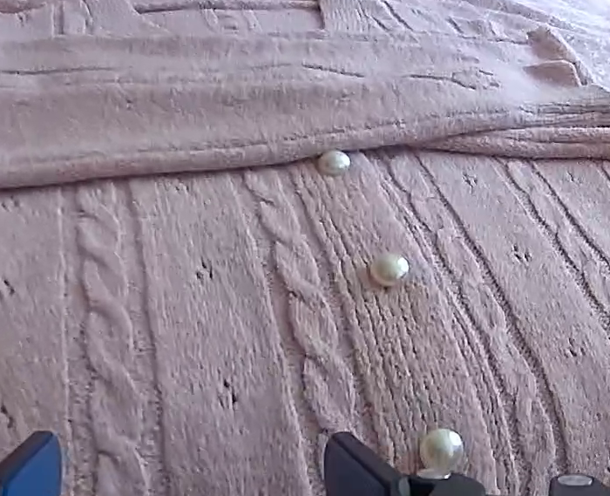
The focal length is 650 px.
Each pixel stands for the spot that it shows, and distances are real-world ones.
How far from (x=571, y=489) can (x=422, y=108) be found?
25.7cm

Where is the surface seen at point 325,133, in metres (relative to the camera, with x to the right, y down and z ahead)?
(0.010, -0.053, 0.300)

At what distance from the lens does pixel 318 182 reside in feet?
0.93

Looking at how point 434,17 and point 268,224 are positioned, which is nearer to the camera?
point 268,224

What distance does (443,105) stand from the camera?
0.33 metres

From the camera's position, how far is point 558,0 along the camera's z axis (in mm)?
699

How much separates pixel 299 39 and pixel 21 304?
246mm

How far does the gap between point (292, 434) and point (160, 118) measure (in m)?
0.17

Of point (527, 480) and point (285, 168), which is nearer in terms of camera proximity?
point (527, 480)

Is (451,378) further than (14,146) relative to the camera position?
No

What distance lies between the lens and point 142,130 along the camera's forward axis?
28.5cm

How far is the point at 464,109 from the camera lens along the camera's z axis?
335mm

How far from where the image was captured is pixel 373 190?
28.4 centimetres

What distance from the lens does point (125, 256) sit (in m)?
0.23

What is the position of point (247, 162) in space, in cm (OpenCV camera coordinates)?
(-2.5, -3.8, 28.3)

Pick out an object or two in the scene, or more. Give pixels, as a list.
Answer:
- pink cable-knit cardigan (184,309)

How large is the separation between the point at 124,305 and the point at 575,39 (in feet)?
1.68

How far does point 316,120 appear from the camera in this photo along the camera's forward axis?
11.96 inches
